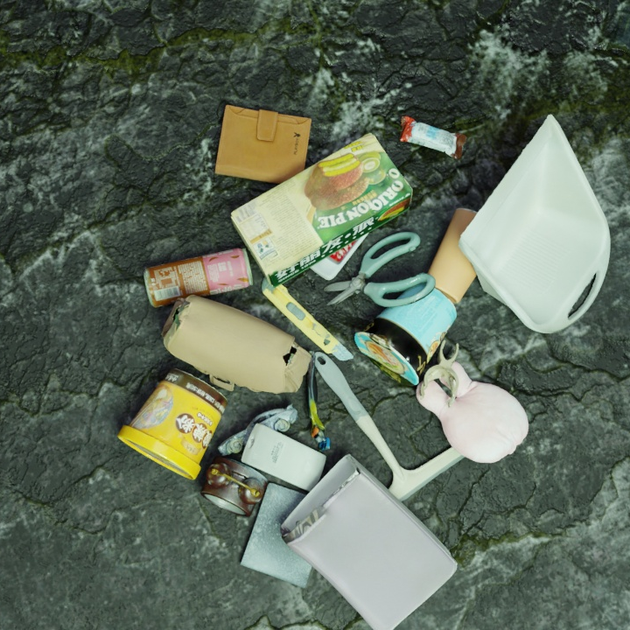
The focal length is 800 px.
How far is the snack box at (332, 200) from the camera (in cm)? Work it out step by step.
Edge pixels: (250, 254), (395, 166)
Real size across the line of sight ≈ 24.3 cm
Size in the image = √((395 − 250)² + (254 − 166)²) = 170 px
Distance from the camera = focal length × real size / size in the image = 800 × 24.3 / 170 = 114.4 cm
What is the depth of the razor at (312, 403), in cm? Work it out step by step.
Edge pixels: (311, 356), (327, 449)
Real size across the line of sight ≈ 13.3 cm
Size in the image = √((327 − 311)² + (449 − 356)²) = 94 px
Distance from the camera = focal length × real size / size in the image = 800 × 13.3 / 94 = 113.2 cm
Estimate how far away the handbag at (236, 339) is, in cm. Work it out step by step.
Edge pixels: (165, 321), (302, 381)
Real size across the line of sight ≈ 20.2 cm
Size in the image = √((302 − 165)² + (381 − 321)²) = 150 px
Distance from the camera = focal length × real size / size in the image = 800 × 20.2 / 150 = 107.7 cm
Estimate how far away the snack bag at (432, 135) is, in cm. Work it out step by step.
Edge pixels: (401, 126), (463, 145)
Real size across the line of sight ≈ 9.9 cm
Size in the image = √((463 − 401)² + (145 − 126)²) = 65 px
Distance from the camera = focal length × real size / size in the image = 800 × 9.9 / 65 = 121.8 cm
